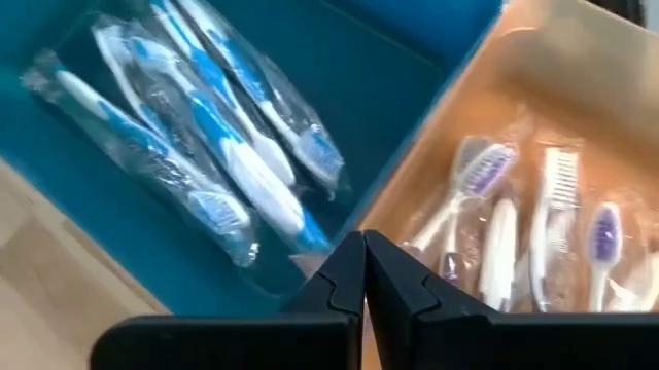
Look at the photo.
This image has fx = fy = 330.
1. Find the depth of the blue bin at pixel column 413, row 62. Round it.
Estimated at 20 centimetres.
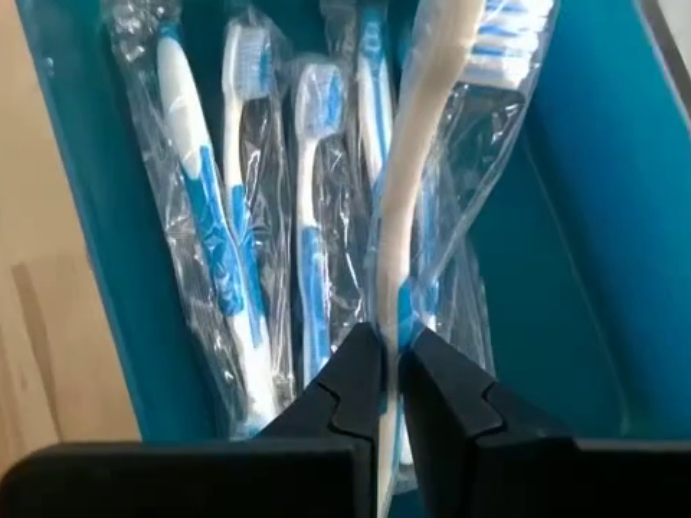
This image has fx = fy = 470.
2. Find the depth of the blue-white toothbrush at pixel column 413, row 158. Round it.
Estimated at 9 centimetres.
